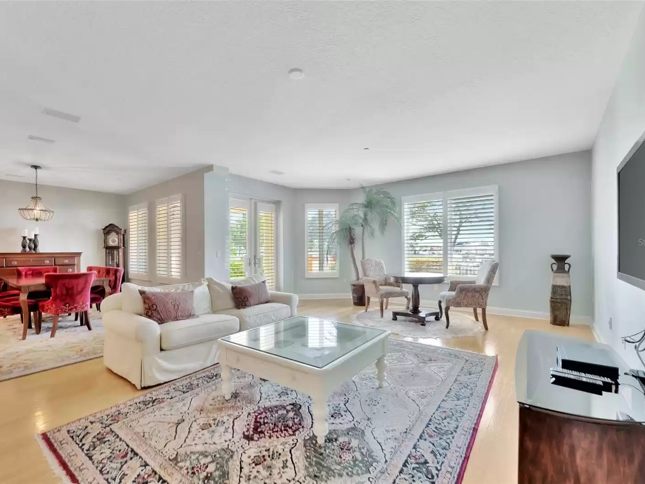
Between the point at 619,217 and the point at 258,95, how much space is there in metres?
2.83

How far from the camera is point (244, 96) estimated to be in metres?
2.77

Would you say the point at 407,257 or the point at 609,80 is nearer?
the point at 609,80

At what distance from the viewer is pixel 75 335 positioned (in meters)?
4.05

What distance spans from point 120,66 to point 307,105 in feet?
5.08

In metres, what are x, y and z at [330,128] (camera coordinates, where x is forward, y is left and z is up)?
(3.56, -0.09, 1.32)

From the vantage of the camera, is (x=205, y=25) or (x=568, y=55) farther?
(x=568, y=55)

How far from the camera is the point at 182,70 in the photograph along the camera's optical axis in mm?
2334

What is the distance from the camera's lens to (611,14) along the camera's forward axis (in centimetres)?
190

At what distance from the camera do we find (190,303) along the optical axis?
314 cm

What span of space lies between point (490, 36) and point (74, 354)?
4840 mm

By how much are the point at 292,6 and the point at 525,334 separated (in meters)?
2.61

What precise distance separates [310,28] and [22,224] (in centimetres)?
733

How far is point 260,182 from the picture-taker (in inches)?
244

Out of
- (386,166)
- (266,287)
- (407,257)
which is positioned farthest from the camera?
(407,257)

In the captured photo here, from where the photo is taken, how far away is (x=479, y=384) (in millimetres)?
2596

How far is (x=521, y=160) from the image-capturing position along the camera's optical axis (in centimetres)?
509

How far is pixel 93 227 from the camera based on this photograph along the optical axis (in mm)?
7081

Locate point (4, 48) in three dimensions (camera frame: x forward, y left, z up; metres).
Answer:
(2.00, 2.14, 1.31)

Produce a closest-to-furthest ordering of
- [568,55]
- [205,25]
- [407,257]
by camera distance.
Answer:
[205,25], [568,55], [407,257]

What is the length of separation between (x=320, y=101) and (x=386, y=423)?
270 centimetres

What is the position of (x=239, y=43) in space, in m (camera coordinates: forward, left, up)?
(2.05, 0.56, 1.34)

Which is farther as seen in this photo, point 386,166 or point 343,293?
point 343,293
